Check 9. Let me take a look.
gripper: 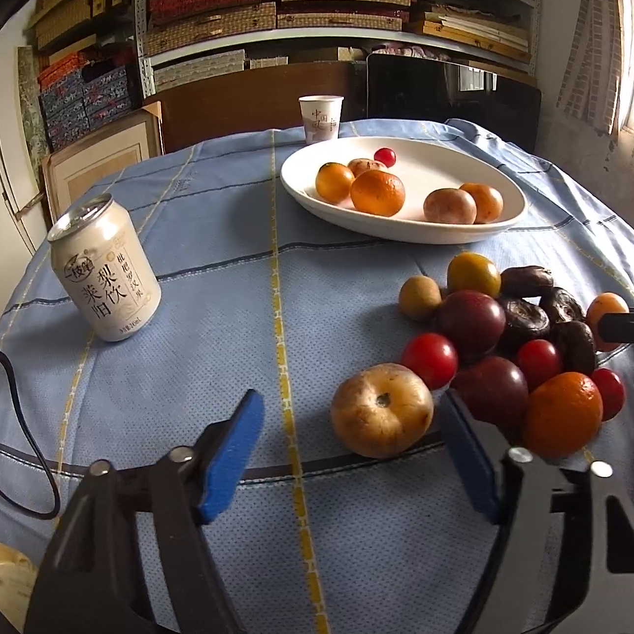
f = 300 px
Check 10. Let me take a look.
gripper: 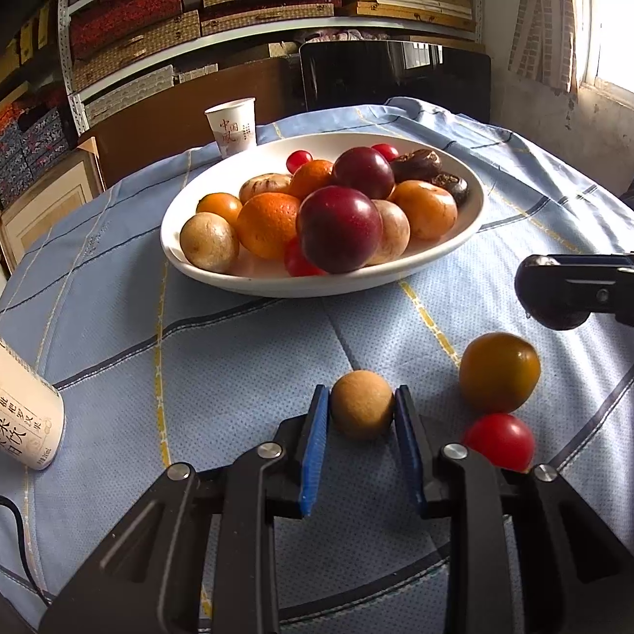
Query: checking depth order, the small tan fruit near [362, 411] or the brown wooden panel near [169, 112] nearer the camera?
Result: small tan fruit
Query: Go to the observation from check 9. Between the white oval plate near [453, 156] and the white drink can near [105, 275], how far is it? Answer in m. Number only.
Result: 0.400
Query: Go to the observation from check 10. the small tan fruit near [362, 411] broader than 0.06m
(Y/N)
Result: N
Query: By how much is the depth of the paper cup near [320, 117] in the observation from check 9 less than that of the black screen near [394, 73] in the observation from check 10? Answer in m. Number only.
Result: 0.527
